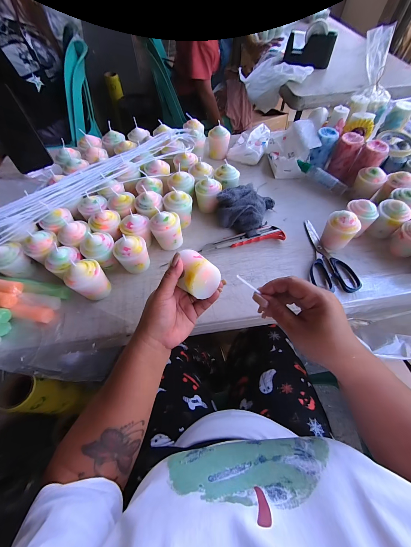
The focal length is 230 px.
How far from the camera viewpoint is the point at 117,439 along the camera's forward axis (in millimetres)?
268

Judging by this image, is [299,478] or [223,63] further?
[223,63]

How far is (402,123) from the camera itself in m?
0.585

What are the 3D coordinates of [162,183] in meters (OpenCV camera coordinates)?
(-0.095, -0.200, 0.506)

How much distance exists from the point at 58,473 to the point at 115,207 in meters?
0.414

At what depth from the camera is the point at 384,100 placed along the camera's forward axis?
587 mm

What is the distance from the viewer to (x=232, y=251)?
0.459 meters

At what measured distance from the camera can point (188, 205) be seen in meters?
0.466

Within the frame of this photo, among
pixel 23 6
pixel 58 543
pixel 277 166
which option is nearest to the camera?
pixel 58 543

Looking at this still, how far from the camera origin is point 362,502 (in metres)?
0.182

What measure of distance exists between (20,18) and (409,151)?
4.795ft

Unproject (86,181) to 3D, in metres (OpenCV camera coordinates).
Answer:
(-0.247, -0.193, 0.474)

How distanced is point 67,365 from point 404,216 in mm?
655

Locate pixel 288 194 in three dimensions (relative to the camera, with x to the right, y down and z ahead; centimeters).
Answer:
(21.0, -20.1, 58.2)

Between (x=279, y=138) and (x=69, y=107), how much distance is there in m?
0.996

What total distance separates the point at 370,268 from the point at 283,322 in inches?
12.47

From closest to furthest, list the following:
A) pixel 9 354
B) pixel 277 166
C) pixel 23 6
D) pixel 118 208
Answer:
pixel 9 354, pixel 118 208, pixel 277 166, pixel 23 6

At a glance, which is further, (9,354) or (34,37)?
(34,37)

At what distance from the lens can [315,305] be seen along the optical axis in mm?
233

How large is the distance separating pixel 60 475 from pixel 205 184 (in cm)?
50.0

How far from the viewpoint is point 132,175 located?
51.5cm

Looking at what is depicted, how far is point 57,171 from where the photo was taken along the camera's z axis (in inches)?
22.44

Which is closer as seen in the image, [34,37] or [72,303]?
[72,303]
